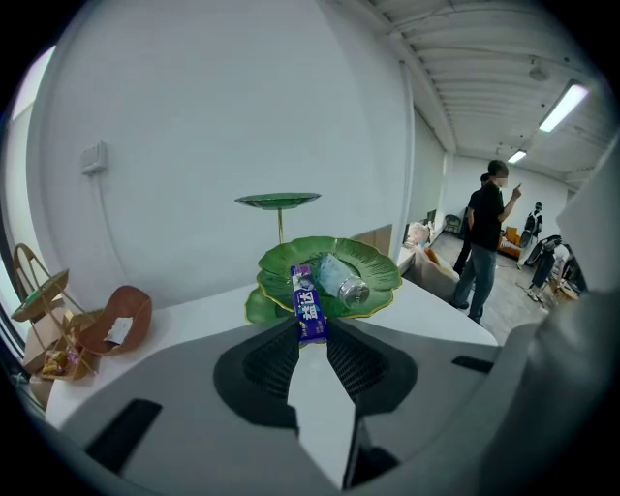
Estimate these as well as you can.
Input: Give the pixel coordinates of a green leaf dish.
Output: x=380, y=273
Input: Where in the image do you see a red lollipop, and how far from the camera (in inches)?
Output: There isn't a red lollipop in this view.
